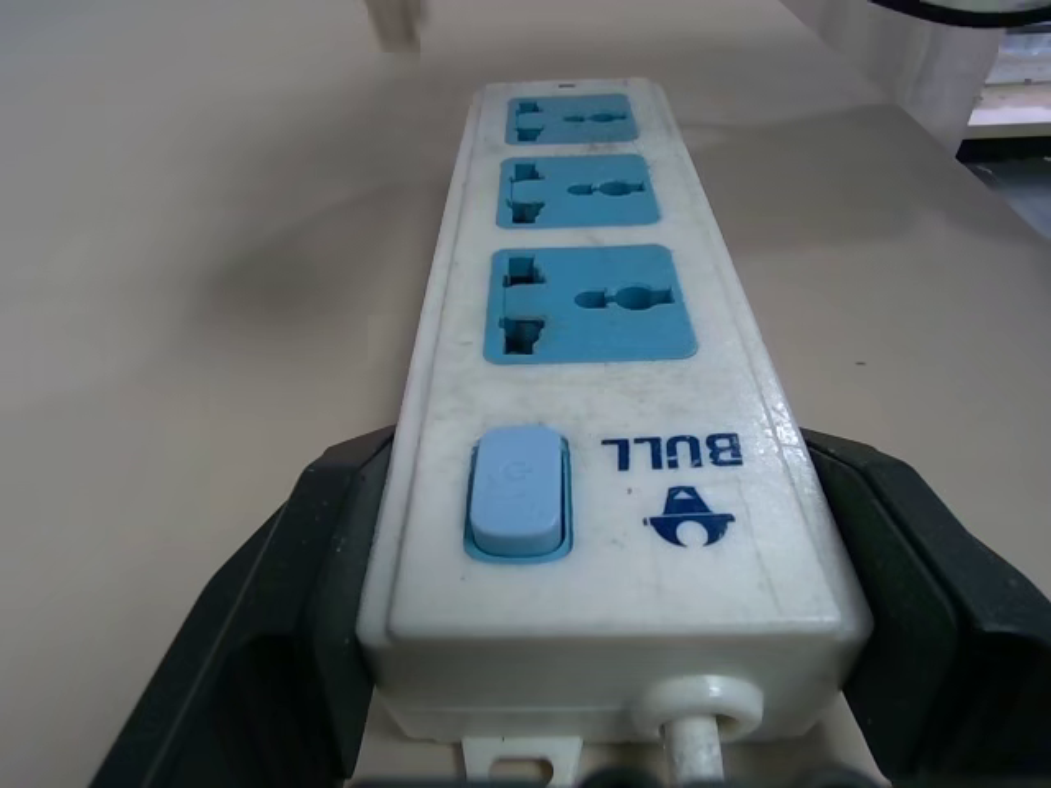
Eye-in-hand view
Prompt: Estimate depth: the blue switch.
A: 77 millimeters B: 110 millimeters C: 38 millimeters D: 54 millimeters
Response: A

Prompt: Estimate depth: the power strip.
A: 72 millimeters B: 41 millimeters
Response: A

Prompt: Determine the physical width of the blue switch. I need it in mm.
Response: 11 millimeters

Prompt: I'm curious how wide the power strip is.
A: 178 millimeters B: 102 millimeters C: 59 millimeters
Response: C

